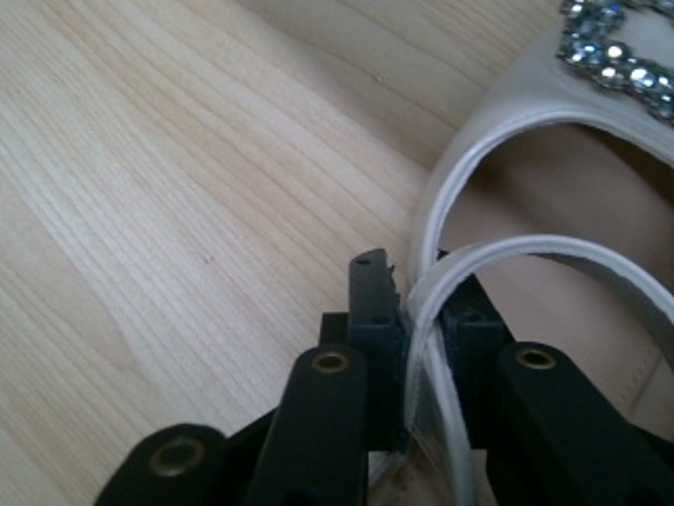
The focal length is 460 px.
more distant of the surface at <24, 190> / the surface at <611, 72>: the surface at <24, 190>
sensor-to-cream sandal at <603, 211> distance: 13.1 centimetres
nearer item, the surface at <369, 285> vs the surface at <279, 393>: the surface at <369, 285>
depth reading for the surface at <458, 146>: 10.6 centimetres
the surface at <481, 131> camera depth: 10.0 centimetres
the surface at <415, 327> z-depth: 8.0 centimetres
